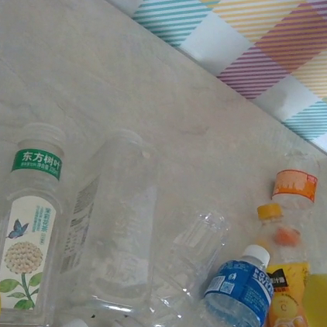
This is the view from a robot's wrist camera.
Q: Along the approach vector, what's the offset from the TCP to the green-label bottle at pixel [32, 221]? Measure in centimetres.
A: 11.2
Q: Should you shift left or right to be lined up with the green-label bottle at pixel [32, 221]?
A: left
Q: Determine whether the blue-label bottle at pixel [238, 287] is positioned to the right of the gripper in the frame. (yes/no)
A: Yes.
